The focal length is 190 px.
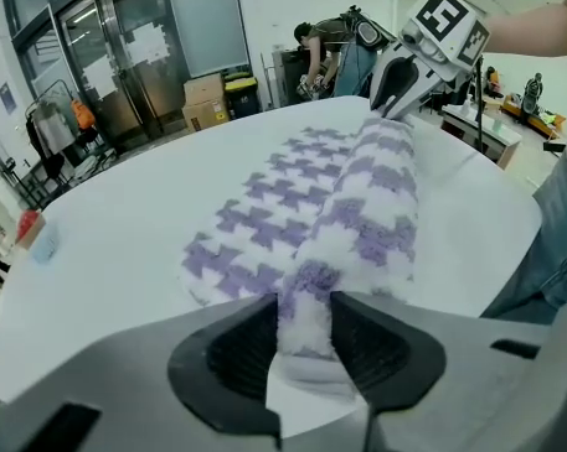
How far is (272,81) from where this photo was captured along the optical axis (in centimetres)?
267.1

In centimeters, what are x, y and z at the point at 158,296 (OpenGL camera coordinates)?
(-13.3, -7.7, -18.1)

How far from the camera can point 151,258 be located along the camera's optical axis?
0.214 m

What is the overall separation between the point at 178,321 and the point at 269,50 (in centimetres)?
384.8

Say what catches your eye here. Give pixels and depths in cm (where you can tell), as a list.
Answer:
- roll (362,212)
- towel (305,307): 11.0 cm

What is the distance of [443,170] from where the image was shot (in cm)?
23.4

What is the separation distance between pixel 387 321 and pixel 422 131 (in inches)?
17.56

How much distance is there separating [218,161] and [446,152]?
0.435 m

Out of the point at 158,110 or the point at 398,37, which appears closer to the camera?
the point at 398,37

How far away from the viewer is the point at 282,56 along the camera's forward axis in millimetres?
2063

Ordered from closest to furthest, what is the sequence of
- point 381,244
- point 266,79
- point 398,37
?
point 381,244, point 398,37, point 266,79

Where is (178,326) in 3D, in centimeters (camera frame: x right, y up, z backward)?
(-4.6, -4.4, -7.4)

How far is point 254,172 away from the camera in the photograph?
0.284 meters

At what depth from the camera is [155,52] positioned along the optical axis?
220.4cm

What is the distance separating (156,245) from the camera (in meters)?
0.225

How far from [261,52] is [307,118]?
11.167 ft

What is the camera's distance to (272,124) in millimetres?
419

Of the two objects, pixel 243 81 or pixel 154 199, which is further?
pixel 243 81
